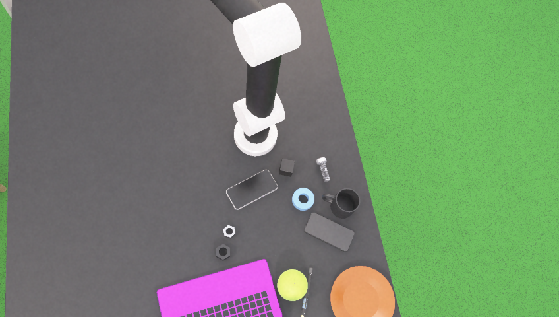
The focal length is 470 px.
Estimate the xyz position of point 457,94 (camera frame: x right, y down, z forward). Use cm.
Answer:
(101.6, -36.8, 268.2)

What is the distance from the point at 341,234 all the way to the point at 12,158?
993 mm

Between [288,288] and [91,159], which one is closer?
[288,288]

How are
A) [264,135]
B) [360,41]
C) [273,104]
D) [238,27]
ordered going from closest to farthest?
[238,27], [273,104], [264,135], [360,41]

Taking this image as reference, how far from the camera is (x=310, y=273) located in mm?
1337

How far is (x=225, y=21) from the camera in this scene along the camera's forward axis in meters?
1.63

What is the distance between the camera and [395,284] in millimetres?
2250

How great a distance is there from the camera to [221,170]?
4.696 ft

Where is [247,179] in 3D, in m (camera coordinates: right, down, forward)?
(-0.097, 0.063, 1.422)

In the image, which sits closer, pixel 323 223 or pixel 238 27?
pixel 238 27

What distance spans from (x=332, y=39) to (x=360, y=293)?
69.22 inches

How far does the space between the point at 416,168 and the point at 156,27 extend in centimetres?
153.5

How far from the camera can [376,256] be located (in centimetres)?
138.7

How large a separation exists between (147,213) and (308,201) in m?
0.47

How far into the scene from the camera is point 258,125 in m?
1.28

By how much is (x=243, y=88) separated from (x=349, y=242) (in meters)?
0.60

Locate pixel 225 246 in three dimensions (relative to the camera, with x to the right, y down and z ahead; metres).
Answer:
(-0.152, 0.249, 1.329)

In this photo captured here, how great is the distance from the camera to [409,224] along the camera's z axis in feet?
7.76

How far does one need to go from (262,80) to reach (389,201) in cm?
148.6

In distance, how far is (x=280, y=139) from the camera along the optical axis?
4.889 feet

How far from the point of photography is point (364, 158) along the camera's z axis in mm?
2474

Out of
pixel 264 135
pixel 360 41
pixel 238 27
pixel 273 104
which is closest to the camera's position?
pixel 238 27

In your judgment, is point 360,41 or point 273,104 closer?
point 273,104
